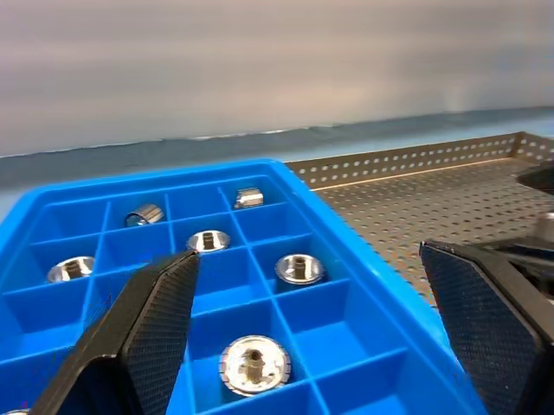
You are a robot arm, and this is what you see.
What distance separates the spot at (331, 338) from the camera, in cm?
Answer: Around 22.0 centimeters
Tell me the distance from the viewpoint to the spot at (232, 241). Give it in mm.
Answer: Around 286 millimeters
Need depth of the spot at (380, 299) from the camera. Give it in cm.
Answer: Around 19.3 centimeters
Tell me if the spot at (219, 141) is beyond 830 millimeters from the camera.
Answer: No
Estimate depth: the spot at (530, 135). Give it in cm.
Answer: Around 52.9 centimeters
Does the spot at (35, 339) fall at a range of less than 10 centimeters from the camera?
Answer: No
